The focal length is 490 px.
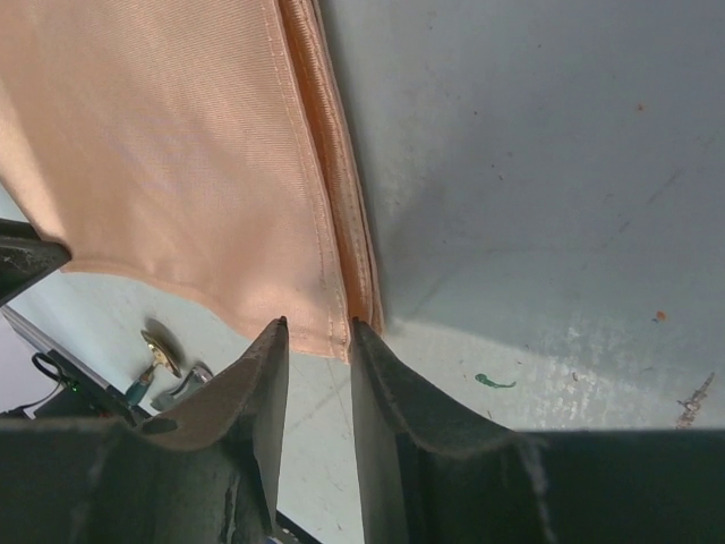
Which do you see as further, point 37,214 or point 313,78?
point 37,214

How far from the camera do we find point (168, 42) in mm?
135

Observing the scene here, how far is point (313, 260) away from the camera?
0.152 metres

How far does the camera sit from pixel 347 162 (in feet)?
0.397

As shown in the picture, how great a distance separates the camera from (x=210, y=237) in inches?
7.26

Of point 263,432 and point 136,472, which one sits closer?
point 136,472

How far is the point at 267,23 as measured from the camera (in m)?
0.111

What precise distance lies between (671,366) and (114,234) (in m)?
0.234

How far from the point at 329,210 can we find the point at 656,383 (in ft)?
0.286

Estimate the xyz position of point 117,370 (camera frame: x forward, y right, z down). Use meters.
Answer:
(0.446, -0.234, 0.093)

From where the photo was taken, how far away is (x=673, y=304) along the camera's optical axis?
99mm

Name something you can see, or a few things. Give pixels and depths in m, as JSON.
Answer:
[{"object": "spoon", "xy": [156, 353], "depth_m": 0.314}]

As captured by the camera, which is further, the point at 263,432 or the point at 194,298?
the point at 194,298

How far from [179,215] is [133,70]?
5.6 cm

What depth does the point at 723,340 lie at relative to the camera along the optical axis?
0.320 ft

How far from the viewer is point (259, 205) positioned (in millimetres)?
154

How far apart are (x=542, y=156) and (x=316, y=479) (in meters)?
0.245

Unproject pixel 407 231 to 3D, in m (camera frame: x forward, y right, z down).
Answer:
(0.128, 0.011, -0.010)
